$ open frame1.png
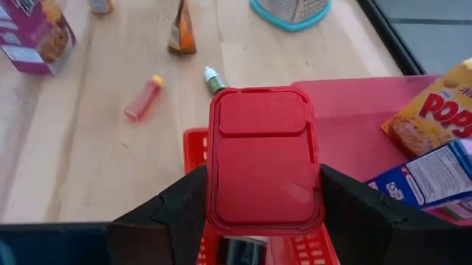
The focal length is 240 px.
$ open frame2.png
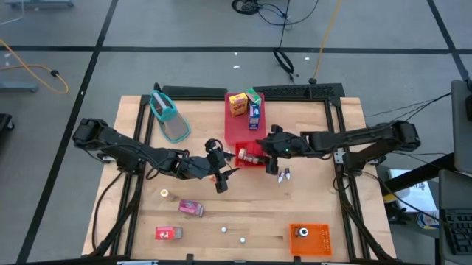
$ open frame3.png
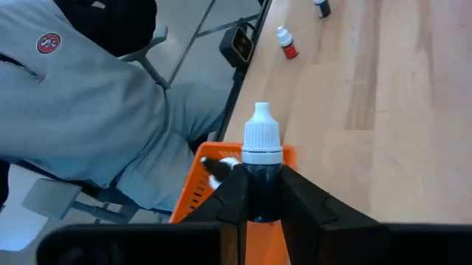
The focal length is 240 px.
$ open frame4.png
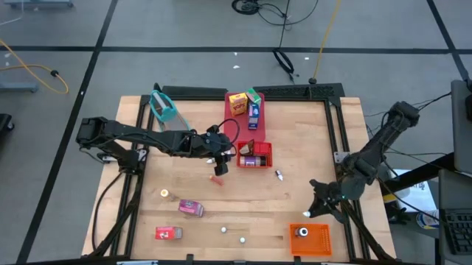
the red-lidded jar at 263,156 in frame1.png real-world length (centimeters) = 6.4
